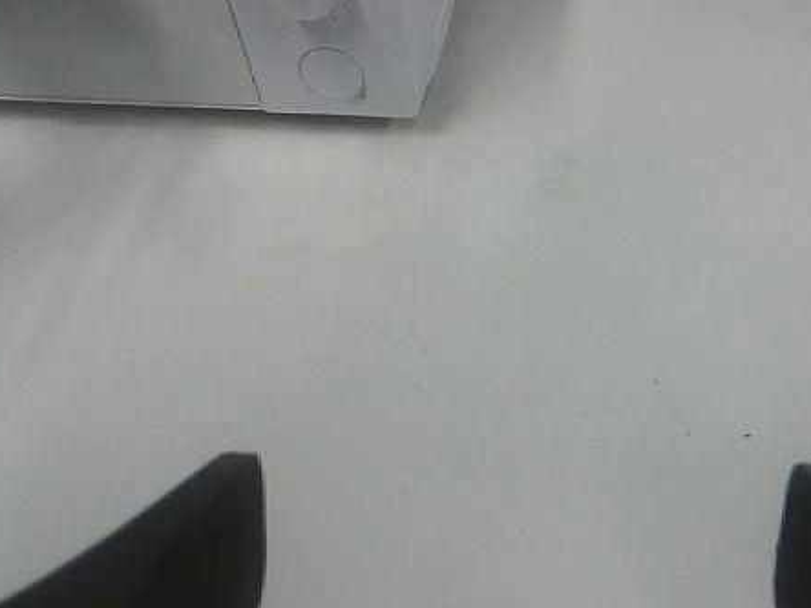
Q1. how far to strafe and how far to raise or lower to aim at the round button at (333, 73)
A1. Go 10.0cm left and 0.1cm up.

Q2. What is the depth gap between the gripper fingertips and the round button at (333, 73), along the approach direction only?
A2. 41.8cm.

